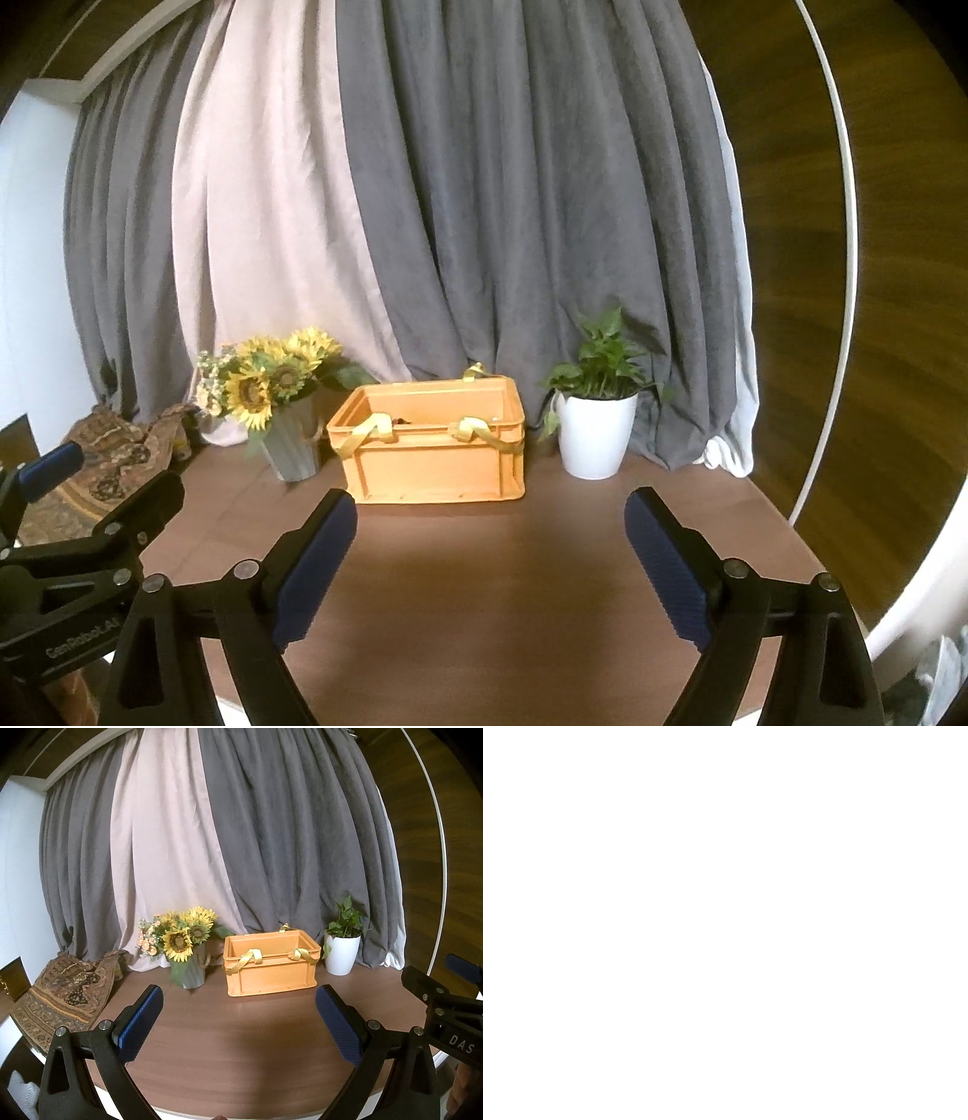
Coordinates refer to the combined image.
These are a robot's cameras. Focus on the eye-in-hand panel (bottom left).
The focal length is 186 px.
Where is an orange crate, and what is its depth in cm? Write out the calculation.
Location: (271, 966)
Opposite edges: (223, 967), (320, 954)
Size in the image = √((320 − 223)² + (967 − 954)²) = 98 px
Actual size ≈ 28.5 cm
Depth = focal length × actual size ÷ size in the image = 186 × 28.5 ÷ 98 = 54.1 cm
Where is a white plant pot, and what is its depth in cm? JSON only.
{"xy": [343, 954], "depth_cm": 56.0}
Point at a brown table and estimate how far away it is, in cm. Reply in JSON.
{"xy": [241, 1044], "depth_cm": 38.1}
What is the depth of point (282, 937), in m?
0.67
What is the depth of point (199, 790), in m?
0.56
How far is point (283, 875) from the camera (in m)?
0.65
